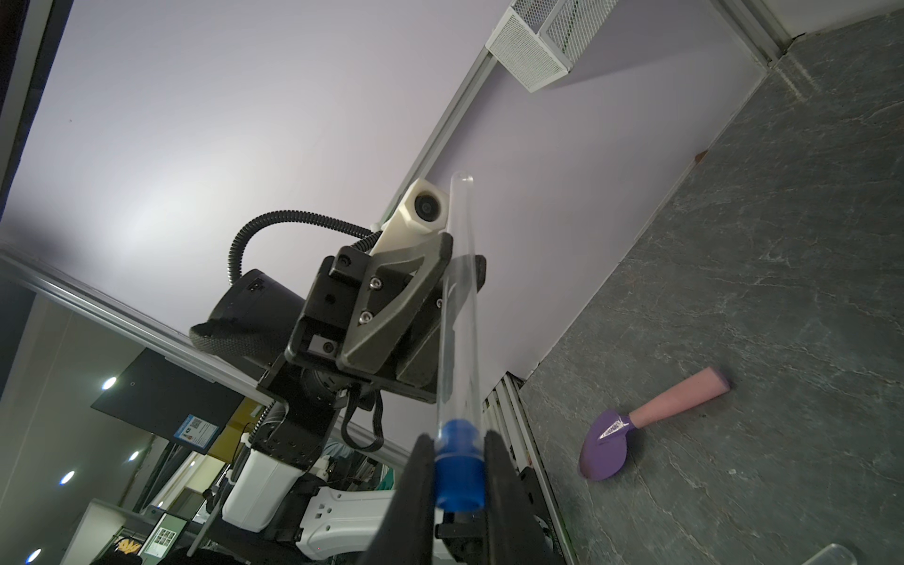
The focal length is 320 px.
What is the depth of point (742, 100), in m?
0.537
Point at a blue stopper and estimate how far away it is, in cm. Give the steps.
Pixel: (459, 460)
Edge pixels: (435, 466), (483, 464)
Span in pixels = √((483 - 435)² + (466 - 464)²) = 48 px
True span ≈ 1.3 cm
Distance from the camera = focal length × true span / span in pixels = 320 × 1.3 / 48 = 8.7 cm
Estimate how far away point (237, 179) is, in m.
0.540
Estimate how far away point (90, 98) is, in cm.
49.4
